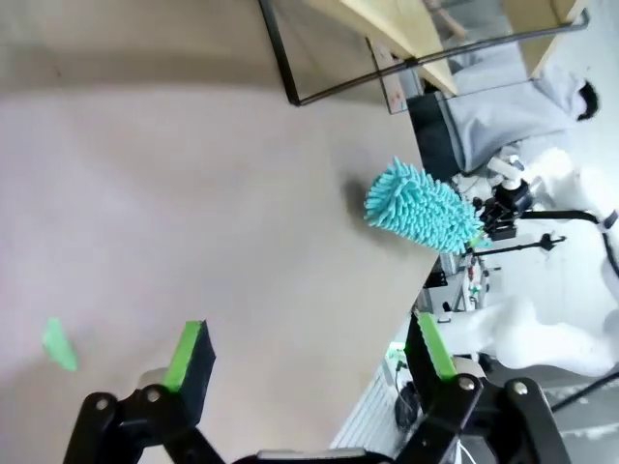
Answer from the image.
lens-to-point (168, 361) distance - 22.7 centimeters
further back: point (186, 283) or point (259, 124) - point (259, 124)
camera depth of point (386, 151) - 67.9 centimeters
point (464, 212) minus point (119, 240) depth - 37.3 centimeters
